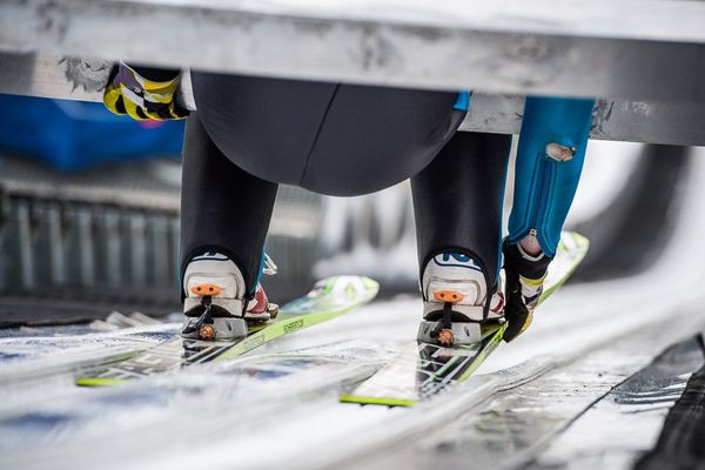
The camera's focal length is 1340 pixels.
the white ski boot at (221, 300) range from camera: 7 ft
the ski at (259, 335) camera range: 7 ft
